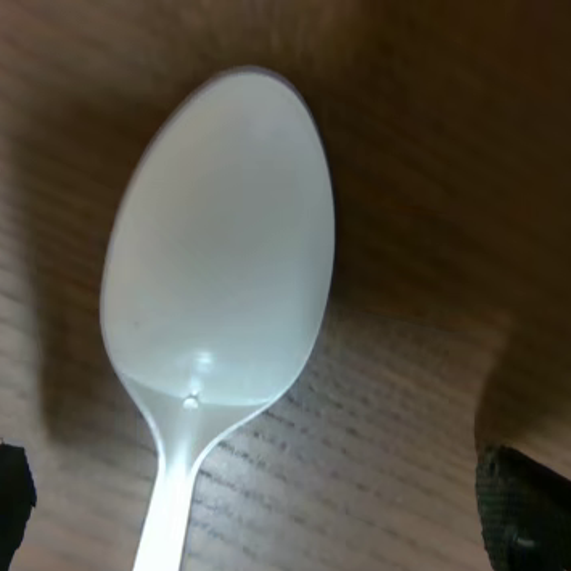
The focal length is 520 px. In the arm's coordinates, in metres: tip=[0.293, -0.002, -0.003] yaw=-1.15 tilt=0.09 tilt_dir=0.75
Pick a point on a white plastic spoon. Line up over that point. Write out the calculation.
White plastic spoon: at (219, 266)
Going straight down, the gripper lands at: (243, 445)
Gap right in the image ≈ -0.004 m
Gap up in the image ≈ 0.037 m
Image right, in the arm's axes = (cos(yaw), sin(yaw)) = (cos(-1.15), sin(-1.15)) = (0.408, -0.913)
Image up, in the arm's axes = (-sin(yaw), cos(yaw)) = (0.913, 0.408)
Move = gap right · image right + gap up · image up = -0.004 · (0.408, -0.913) + 0.037 · (0.913, 0.408) = (0.032, 0.019) m
Target = tip + move = (0.293, -0.002) + (0.032, 0.019) = (0.325, 0.017) m
Length of the move = √(0.032² + 0.019²) = 0.037 m
Lined up already (within 0.02 m)? 0.037 ≥ 0.02, so no
